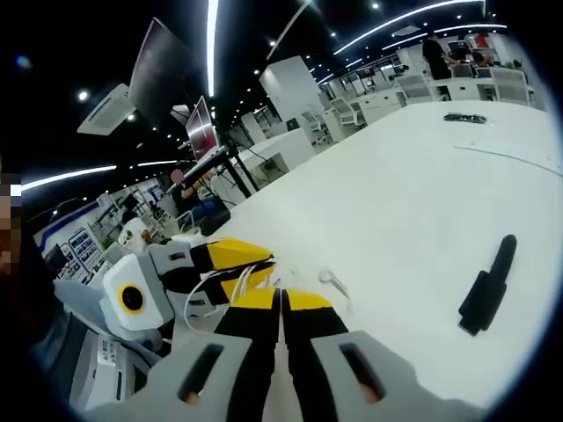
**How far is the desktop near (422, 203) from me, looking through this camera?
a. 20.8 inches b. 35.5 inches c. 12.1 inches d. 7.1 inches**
d. 7.1 inches

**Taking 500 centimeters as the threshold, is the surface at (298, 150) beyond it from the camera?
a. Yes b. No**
b. No

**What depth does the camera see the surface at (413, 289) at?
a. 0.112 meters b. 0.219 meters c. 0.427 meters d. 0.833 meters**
a. 0.112 meters

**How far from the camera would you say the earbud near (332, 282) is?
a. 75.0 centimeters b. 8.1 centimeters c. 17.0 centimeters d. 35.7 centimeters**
c. 17.0 centimeters

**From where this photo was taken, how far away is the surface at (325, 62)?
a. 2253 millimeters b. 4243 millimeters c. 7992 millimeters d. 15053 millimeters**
b. 4243 millimeters

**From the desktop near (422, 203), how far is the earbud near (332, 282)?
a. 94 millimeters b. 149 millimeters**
b. 149 millimeters

